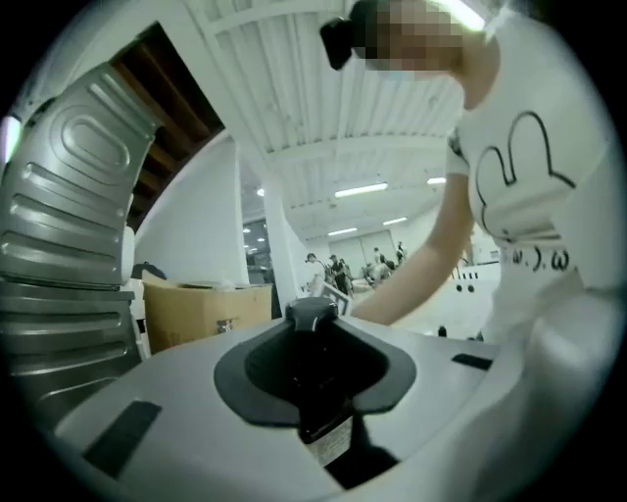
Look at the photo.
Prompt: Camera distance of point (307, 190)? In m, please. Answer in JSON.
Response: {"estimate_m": 3.09}

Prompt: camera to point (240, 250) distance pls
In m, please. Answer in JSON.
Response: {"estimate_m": 1.14}

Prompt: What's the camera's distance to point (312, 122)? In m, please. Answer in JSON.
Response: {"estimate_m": 1.55}

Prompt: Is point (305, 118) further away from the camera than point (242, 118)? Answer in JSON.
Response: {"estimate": true}

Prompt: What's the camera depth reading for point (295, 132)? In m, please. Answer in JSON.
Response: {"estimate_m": 1.67}

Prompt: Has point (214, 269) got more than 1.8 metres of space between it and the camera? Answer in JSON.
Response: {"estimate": false}

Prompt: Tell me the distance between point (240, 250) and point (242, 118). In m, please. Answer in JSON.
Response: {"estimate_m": 1.30}

